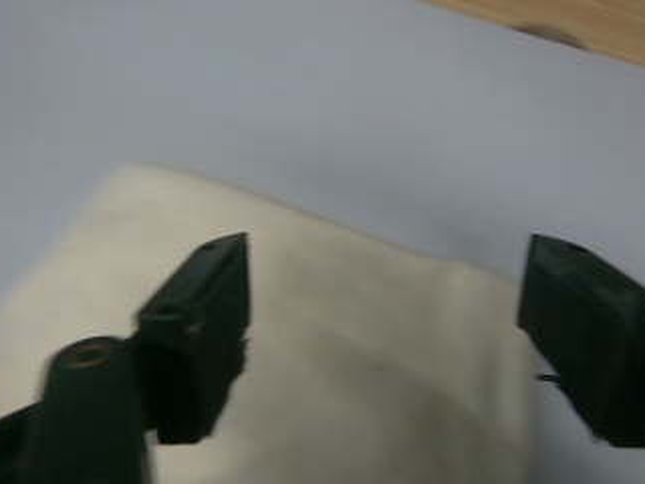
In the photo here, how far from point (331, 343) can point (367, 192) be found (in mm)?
58

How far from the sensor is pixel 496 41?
0.194 metres

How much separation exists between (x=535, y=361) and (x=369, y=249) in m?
0.063

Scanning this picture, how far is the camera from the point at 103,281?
0.512 feet

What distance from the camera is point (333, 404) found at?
0.129 m

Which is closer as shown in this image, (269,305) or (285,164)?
(269,305)

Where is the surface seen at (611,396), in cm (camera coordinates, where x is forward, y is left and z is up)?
(6.6, -4.5, -2.4)

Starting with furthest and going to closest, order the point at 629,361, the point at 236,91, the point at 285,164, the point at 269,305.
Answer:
the point at 236,91
the point at 285,164
the point at 269,305
the point at 629,361

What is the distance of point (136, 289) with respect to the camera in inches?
6.03

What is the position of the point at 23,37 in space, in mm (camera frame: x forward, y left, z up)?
(227, 151, 104)

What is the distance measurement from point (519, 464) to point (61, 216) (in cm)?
17.7

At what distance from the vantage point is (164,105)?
7.63 inches

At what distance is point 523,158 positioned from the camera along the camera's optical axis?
16.3 centimetres

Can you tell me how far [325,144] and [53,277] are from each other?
11.1 cm

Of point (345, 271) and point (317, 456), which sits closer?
point (317, 456)

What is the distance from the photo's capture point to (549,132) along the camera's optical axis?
0.549ft

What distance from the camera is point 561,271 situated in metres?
0.081

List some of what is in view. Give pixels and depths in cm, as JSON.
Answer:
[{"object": "cream cloth", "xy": [349, 341], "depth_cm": 13.7}]
